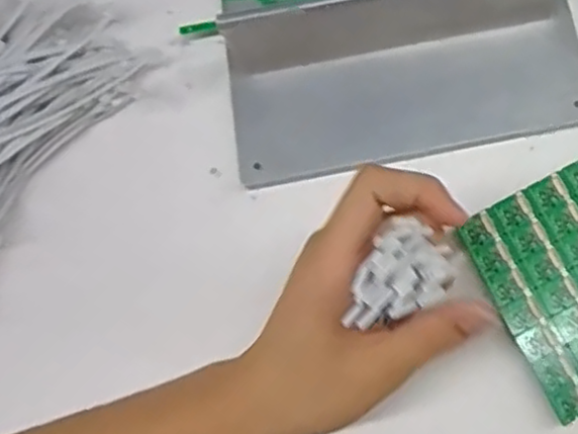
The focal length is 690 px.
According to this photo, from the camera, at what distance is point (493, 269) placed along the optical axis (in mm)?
339

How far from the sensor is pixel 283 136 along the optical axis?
392 mm

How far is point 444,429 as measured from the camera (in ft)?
1.135

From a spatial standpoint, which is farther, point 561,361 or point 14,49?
point 14,49

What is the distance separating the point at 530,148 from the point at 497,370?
122mm

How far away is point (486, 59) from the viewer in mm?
373

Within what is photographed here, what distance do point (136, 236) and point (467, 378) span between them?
192 mm

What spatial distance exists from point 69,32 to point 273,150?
13.9 centimetres

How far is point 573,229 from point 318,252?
135 mm

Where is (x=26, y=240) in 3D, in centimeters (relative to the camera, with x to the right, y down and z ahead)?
(-13.3, 1.1, 41.9)

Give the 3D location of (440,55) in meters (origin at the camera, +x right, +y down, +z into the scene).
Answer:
(0.085, -0.091, 0.379)

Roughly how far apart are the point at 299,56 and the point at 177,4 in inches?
3.68

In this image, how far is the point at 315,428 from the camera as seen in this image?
0.314 m

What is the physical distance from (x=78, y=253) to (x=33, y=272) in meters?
0.025

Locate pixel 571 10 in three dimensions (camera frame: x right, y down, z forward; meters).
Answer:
(0.165, -0.122, 0.376)

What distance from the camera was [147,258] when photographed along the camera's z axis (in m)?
0.401

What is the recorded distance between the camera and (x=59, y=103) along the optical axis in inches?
16.64

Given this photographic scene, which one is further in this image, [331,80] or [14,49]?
[14,49]

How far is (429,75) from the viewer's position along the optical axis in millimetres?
380

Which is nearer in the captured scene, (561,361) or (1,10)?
(561,361)

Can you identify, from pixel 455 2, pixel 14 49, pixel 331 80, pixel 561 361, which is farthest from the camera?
pixel 14 49

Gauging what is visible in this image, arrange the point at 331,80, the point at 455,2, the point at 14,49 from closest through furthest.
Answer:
the point at 455,2 < the point at 331,80 < the point at 14,49

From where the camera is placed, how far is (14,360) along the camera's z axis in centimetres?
40.9
